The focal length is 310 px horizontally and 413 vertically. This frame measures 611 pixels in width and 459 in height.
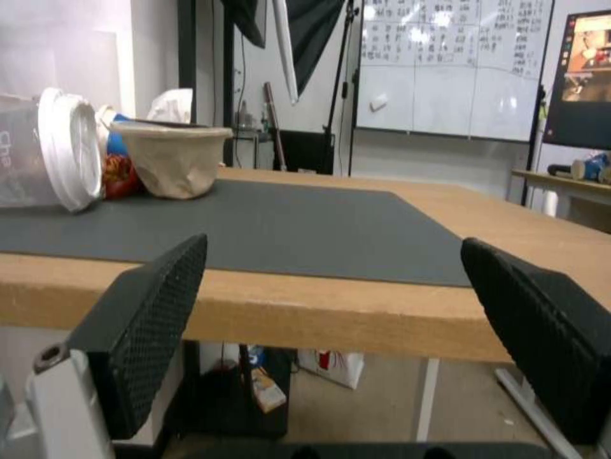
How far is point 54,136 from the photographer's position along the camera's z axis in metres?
0.269

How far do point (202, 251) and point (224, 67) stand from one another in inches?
55.22

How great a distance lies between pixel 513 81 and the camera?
2.434 m

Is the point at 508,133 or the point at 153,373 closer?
the point at 153,373

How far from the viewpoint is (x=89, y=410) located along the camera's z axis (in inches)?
2.34

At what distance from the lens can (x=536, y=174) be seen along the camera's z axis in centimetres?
128.5

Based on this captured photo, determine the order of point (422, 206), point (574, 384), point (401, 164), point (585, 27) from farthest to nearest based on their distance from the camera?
1. point (401, 164)
2. point (585, 27)
3. point (422, 206)
4. point (574, 384)

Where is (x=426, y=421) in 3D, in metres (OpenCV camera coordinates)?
(0.330, 0.390, 0.854)

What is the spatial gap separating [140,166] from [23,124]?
0.111 metres

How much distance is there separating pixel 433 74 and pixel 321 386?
2.025 metres

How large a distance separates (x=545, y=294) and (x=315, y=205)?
1.139 ft

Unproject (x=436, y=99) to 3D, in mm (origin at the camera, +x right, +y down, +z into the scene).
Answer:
(1040, -794, 2475)

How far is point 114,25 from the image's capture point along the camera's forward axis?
771 mm

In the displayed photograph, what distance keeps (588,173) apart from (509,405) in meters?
0.790

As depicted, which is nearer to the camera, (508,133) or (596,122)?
(596,122)

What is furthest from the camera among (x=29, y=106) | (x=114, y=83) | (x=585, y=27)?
(x=585, y=27)

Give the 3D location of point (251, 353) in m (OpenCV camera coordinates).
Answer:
(-0.239, 0.393, 1.340)

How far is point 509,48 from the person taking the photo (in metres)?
2.389

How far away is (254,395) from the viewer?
1.130 meters

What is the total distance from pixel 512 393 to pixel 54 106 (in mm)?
1736

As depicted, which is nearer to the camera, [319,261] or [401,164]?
[319,261]

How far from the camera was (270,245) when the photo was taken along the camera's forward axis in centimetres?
26.7

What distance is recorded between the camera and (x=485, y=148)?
2.860 m
